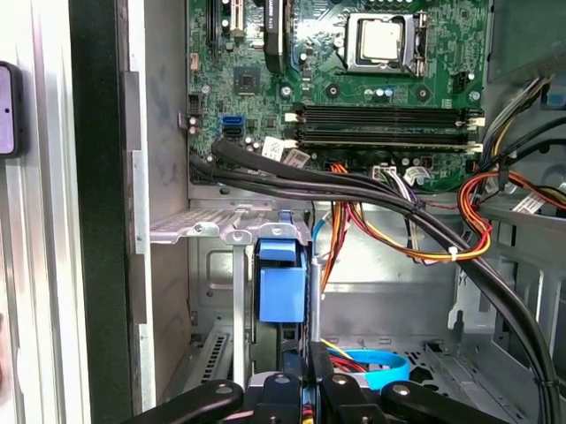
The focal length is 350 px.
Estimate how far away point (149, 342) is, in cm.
15.7
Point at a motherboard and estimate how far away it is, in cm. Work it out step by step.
Pixel: (363, 84)
Opposite edges: (188, 94), (481, 94)
Size in pixels = 481 - 188 = 293 px
True size ≈ 24.0 cm
Depth = focal length × true size / size in pixels = 350 × 24.0 / 293 = 28.7 cm
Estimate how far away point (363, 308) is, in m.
0.327
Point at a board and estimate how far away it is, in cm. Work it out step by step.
Pixel: (456, 21)
Opposite edges: (187, 78), (483, 78)
Size in pixels = 483 - 187 = 296 px
True size ≈ 24.4 cm
Depth = focal length × true size / size in pixels = 350 × 24.4 / 296 = 28.9 cm
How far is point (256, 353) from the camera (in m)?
0.172
